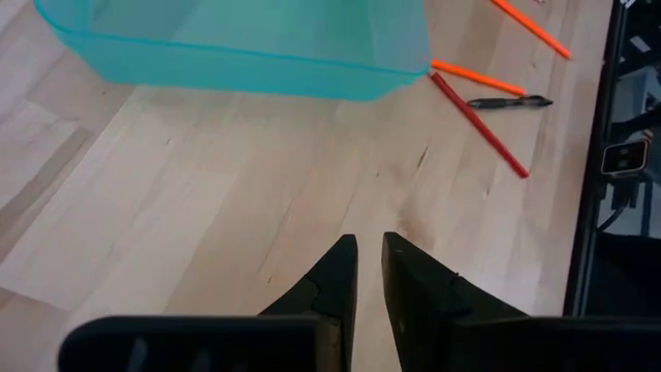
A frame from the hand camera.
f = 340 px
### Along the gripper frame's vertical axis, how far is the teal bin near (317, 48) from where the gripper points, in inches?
2.9 inches up

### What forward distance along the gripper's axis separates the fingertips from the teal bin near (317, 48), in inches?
9.5 inches

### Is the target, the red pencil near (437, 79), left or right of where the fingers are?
right

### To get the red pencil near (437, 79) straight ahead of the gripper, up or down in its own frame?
up

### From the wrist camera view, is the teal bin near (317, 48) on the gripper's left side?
yes

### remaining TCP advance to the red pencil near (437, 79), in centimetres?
28.1 centimetres

